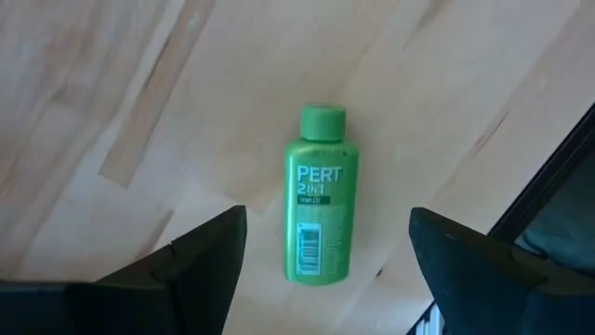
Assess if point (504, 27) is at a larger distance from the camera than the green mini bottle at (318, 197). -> yes
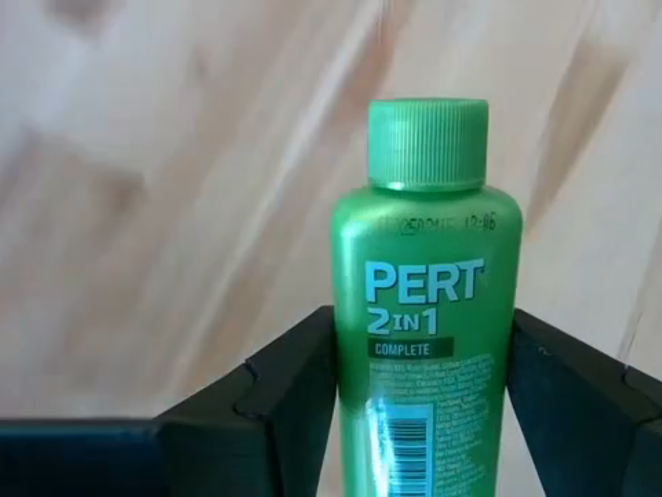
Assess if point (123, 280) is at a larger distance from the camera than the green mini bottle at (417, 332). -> yes
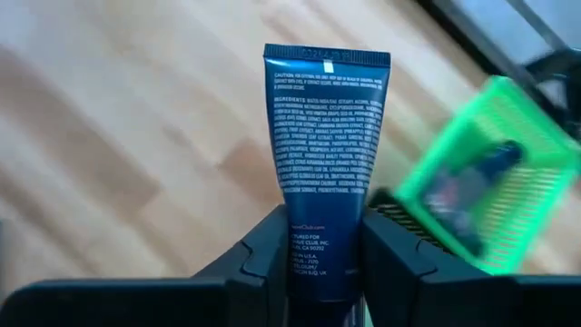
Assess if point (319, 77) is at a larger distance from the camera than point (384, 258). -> yes
